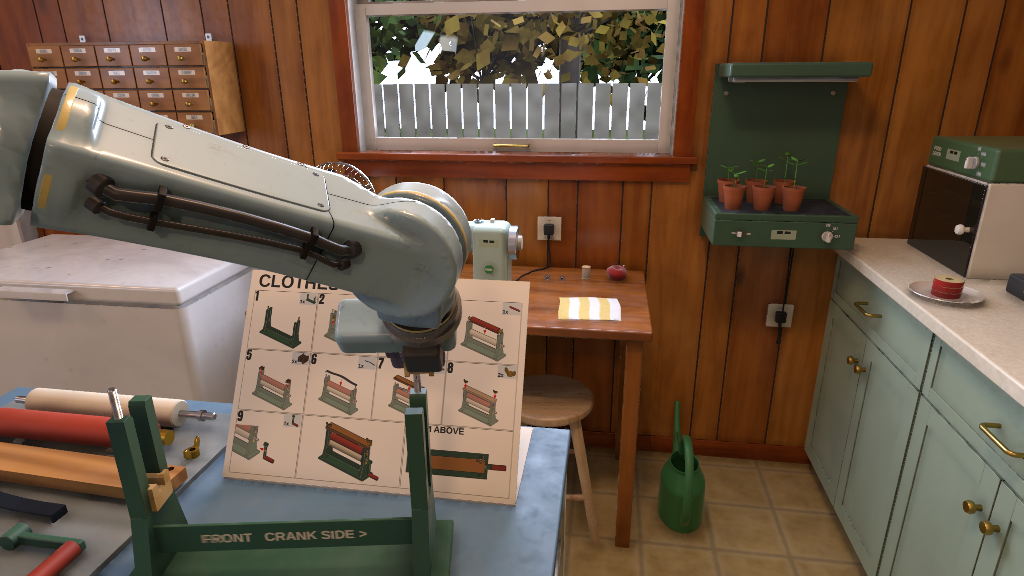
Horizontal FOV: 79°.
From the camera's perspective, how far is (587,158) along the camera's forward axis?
2.096m

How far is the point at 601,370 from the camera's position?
7.807 ft

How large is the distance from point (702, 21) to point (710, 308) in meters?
0.959

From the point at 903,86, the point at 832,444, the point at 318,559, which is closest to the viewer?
the point at 318,559

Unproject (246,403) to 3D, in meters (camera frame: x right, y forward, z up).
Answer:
(-0.383, 0.895, -0.167)

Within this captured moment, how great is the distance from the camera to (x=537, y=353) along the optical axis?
2.397 m

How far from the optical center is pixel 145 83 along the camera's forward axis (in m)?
2.099

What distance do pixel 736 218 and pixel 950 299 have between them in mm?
574

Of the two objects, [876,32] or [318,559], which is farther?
[876,32]

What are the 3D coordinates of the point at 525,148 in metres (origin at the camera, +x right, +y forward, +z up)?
(0.048, 2.188, 0.492)

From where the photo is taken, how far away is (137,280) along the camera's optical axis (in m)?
1.824

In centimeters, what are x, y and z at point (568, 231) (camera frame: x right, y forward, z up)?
(20.2, 222.0, 20.2)

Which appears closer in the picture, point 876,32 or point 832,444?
point 876,32

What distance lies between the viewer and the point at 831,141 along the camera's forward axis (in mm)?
1978

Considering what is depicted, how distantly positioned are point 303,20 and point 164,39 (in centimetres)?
53.7

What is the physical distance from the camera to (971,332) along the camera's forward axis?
51.21 inches

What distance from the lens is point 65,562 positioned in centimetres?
70.7

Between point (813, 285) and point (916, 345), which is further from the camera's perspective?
point (813, 285)

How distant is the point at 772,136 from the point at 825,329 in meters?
0.686

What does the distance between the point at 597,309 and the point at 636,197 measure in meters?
0.515

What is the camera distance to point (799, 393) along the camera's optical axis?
2287 mm

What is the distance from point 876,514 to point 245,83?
2.429m

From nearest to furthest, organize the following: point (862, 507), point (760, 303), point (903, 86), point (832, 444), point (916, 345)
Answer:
point (916, 345) → point (862, 507) → point (903, 86) → point (832, 444) → point (760, 303)
